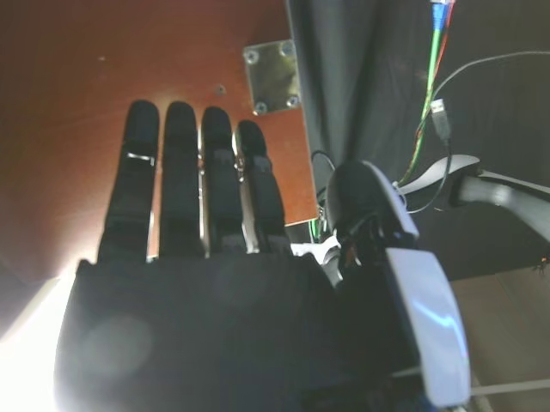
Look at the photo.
How far from the camera would you say the point at (453, 188) is?
18.2 inches
Is the separation between the point at (469, 251) and the camera under 48 inches?
Yes
Determine the distance from the point at (442, 202) to the point at (333, 83).
15.7 inches
How far from the camera would you say the point at (333, 83) is?
26.4 inches
Relative to the camera, is the point at (28, 316) farther off than the point at (412, 64)?
No
Report the depth value at the point at (510, 80).
26.7 inches
the depth at the point at (442, 202)?
18.3 inches
